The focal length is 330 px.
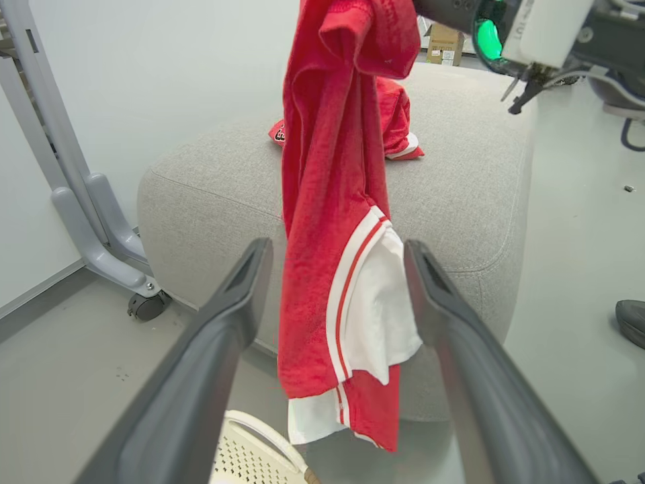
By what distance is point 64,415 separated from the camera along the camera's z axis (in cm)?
51.6

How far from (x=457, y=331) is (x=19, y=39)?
74.4cm

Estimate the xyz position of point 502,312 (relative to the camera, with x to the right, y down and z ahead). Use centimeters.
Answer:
(19.4, 7.5, 34.9)

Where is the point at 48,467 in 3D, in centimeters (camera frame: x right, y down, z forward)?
(-39.2, 32.3, 45.9)

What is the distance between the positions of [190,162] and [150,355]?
0.37 metres

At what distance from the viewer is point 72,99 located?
58.3 centimetres

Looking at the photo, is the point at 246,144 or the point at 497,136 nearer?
the point at 246,144

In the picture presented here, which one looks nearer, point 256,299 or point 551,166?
point 256,299

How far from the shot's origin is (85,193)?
0.66m

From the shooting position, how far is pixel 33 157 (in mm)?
560

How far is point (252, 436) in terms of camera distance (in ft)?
1.23

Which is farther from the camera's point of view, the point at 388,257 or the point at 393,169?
the point at 393,169

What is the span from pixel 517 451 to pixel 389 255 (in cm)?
18.5

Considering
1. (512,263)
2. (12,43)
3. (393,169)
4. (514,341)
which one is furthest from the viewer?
(514,341)

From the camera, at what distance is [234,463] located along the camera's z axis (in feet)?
1.40

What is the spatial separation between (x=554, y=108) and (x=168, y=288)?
2332 millimetres

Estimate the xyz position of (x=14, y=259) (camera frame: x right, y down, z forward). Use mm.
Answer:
(-554, 31, 580)

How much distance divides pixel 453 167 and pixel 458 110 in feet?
0.84

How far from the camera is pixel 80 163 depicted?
0.63 m

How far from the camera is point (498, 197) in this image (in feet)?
1.34

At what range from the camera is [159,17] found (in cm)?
67.4

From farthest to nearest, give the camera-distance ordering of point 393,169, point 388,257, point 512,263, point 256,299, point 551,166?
point 551,166, point 393,169, point 512,263, point 388,257, point 256,299

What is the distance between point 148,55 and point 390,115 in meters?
0.59
